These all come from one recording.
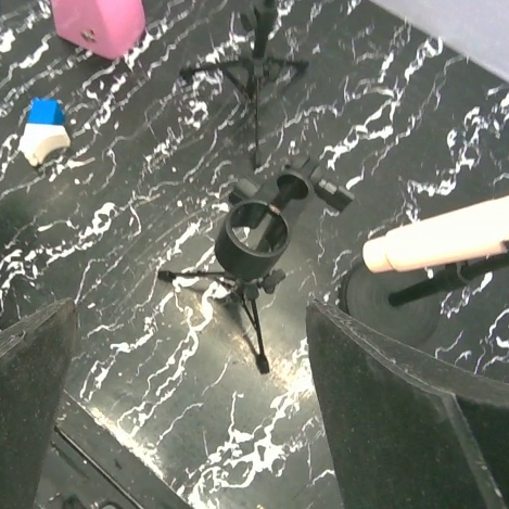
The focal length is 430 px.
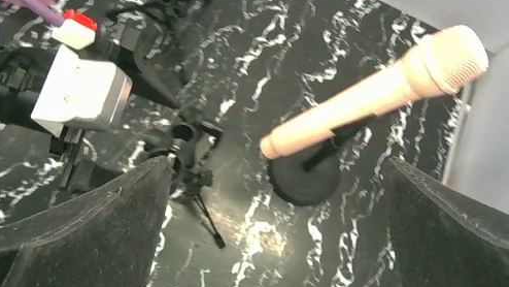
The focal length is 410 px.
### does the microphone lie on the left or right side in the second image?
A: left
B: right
B

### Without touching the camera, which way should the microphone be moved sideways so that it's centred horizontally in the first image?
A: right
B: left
B

